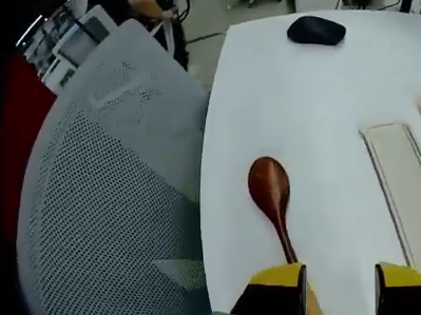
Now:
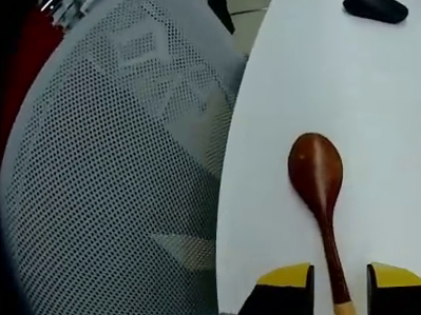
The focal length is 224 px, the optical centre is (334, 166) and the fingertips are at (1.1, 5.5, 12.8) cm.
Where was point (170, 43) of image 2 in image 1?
[144, 89]
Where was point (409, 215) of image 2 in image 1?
[349, 216]
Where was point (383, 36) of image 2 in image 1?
[323, 59]
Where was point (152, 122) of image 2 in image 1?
[137, 160]
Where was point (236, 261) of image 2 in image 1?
[219, 270]
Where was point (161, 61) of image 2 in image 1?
[138, 105]
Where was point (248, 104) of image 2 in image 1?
[215, 134]
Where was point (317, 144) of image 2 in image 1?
[271, 166]
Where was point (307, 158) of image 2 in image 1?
[264, 177]
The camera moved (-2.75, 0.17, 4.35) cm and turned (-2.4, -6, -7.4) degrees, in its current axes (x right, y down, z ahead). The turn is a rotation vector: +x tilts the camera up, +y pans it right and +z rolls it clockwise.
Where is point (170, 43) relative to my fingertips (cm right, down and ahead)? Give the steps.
Match in image 1: (144, 89)
Lens distortion: too large to triangulate
Depth ≈ 14.4 cm
Right of the camera ≈ -15.5 cm
Down from the camera ≈ -11.7 cm
Offset = (right, down, depth) - fingertips = (-15.5, -11.7, 14.4) - (1.1, 5.5, 12.8) = (-16.6, -17.2, 1.6) cm
Is that point where the fingertips would close? no
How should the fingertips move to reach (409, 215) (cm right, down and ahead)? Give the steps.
Match in image 1: (349, 216)
Lens distortion: too large to triangulate
Depth ≈ 15.7 cm
Right of the camera ≈ 5.6 cm
Down from the camera ≈ 3.6 cm
Offset = (right, down, depth) - fingertips = (5.6, 3.6, 15.7) - (1.1, 5.5, 12.8) = (4.5, -1.9, 2.9) cm
Is that point where the fingertips would close? no
